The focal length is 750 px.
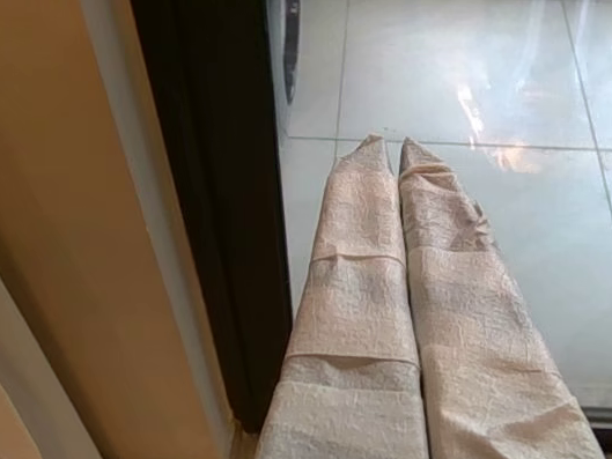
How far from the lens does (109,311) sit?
2.763 feet

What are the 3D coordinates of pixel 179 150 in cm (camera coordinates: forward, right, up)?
(75.5, -12.2, 7.7)

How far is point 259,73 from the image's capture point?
2.249ft

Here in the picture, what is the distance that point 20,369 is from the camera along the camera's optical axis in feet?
2.545

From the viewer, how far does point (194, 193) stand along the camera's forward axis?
804 millimetres

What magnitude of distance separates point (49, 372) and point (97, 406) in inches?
8.14

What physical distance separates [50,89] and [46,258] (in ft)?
0.762

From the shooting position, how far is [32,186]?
2.242 ft

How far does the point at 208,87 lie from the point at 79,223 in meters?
0.178

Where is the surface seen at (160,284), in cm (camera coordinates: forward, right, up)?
(79.6, -14.9, -5.9)

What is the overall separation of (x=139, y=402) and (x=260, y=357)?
18.0 centimetres

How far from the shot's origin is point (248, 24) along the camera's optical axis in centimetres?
64.3

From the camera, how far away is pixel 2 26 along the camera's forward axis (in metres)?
0.548

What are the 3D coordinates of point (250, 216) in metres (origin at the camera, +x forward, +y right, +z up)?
(0.844, -0.059, 0.013)

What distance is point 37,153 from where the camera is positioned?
2.133ft

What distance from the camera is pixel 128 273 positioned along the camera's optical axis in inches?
30.84
